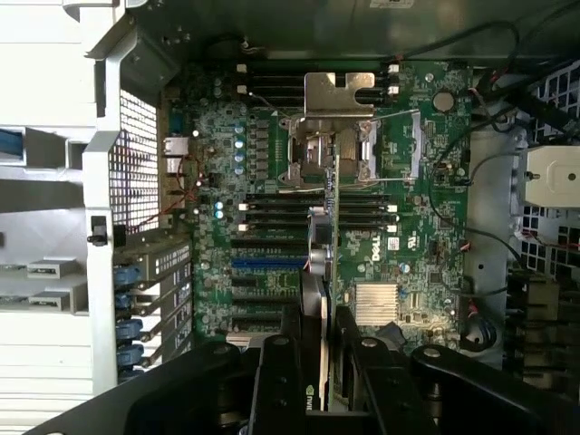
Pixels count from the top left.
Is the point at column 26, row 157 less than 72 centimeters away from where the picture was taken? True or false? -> true
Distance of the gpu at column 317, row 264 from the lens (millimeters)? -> 157
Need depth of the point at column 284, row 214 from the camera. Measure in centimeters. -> 36.7
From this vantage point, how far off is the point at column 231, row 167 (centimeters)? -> 36.7
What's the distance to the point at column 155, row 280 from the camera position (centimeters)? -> 28.0
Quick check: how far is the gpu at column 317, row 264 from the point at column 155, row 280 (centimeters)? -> 17.2
